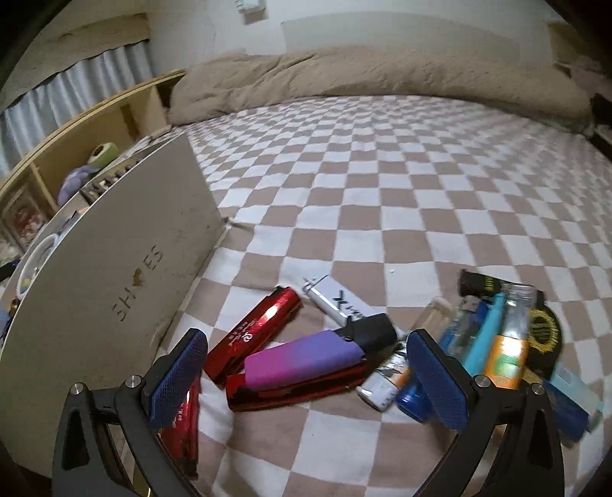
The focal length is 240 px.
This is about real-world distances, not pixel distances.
What is the distance between the point at [261, 261] and the point at [436, 133], measured point to point? Round it. Tell me briefly. -> approx 16in
Please compare the point at [128, 124] and the point at [414, 348] and say which is nearer to the camera. Tell me briefly. -> Going with the point at [414, 348].
Based on this photo, what's the distance between the point at [414, 348] and the point at [128, 124]? Round it. Tell me briefly. -> About 59in, straight-line.
Estimate depth: the point at [451, 210]. Round it. Tell me briefly. -> Somewhere near 8in.
Determine whether the point at [174, 234] or the point at [436, 133] is closer to the camera. Answer in a sentence. -> The point at [174, 234] is closest.
